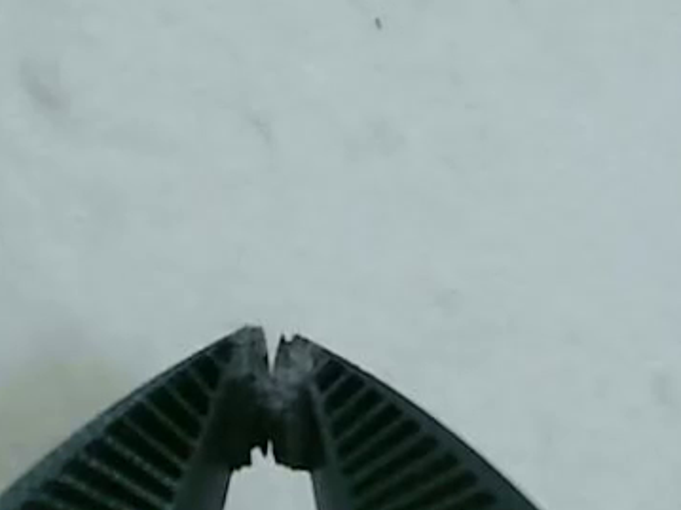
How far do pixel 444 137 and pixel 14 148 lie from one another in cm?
11.2

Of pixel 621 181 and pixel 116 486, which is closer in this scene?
pixel 116 486

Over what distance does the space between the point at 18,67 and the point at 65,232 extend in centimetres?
4.4

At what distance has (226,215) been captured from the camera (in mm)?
217

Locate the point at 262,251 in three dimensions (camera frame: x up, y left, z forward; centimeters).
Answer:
(0.1, 2.0, 21.8)

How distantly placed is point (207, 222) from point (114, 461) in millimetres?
115

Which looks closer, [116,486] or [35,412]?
[116,486]

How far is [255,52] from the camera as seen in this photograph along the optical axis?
0.23 meters

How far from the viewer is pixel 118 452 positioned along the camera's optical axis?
0.11m

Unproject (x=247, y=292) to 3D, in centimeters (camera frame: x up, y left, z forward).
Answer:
(-1.0, 2.3, 21.5)

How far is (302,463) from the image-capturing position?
0.409ft

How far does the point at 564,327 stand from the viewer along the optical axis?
0.766 ft

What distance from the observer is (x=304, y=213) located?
22.2cm

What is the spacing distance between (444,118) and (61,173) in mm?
103

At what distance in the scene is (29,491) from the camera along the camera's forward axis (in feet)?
0.32

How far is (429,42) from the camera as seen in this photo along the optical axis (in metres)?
0.24

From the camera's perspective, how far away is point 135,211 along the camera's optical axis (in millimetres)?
212

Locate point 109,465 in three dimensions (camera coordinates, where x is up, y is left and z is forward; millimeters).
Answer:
(-26, 28, 105)

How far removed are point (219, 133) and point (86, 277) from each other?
5.0 cm

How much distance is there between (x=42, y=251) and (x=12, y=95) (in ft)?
0.13

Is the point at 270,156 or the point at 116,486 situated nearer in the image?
the point at 116,486
